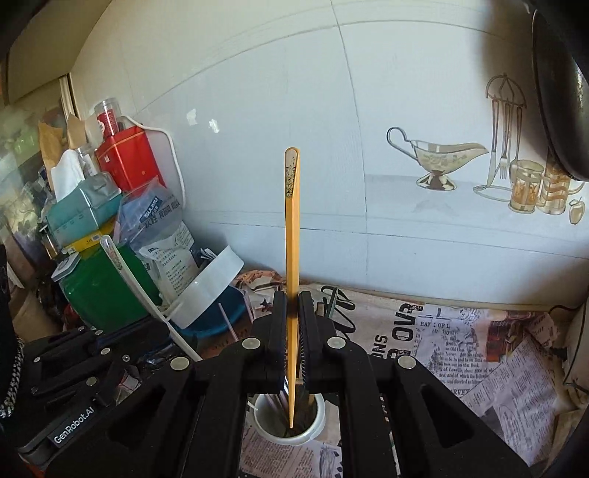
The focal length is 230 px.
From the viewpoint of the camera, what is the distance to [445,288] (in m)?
0.320

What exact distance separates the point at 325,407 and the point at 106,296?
1.438 feet

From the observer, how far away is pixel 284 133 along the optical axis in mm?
285

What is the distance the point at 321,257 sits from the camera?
0.399m

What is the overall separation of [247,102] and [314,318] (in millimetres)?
300

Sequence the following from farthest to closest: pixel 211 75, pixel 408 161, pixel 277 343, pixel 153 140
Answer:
pixel 153 140, pixel 211 75, pixel 408 161, pixel 277 343

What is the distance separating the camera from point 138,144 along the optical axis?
37.4cm

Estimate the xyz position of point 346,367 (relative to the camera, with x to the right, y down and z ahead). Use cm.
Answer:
(1.9, 4.1, 6.4)

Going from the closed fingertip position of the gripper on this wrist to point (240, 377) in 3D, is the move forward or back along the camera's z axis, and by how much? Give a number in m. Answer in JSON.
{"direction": "back", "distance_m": 0.068}

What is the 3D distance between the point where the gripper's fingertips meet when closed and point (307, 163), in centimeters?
22.7

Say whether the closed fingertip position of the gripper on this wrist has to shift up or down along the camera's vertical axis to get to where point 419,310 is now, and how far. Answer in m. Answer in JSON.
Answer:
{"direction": "down", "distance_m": 0.077}

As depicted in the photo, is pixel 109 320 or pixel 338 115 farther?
pixel 109 320

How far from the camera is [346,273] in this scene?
39.7 cm

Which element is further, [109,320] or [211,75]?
[109,320]

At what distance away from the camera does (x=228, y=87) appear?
0.266 m

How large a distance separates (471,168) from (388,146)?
113mm

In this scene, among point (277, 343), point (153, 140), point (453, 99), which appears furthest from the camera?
point (153, 140)

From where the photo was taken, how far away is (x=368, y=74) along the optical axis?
19.3cm

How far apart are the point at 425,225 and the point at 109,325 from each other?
59.0cm

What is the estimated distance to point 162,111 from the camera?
1.093ft

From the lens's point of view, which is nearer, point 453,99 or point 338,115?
point 453,99

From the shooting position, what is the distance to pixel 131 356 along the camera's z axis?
0.099m

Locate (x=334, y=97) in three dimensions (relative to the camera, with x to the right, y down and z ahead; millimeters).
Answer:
(55, -173, 228)

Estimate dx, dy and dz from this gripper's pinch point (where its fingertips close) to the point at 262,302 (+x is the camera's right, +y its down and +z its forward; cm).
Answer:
(-5.5, 8.8, 33.8)

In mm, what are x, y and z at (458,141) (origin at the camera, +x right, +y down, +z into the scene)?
(199, -119, 191)

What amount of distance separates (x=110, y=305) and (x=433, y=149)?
585 millimetres

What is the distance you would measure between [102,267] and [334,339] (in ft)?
1.456
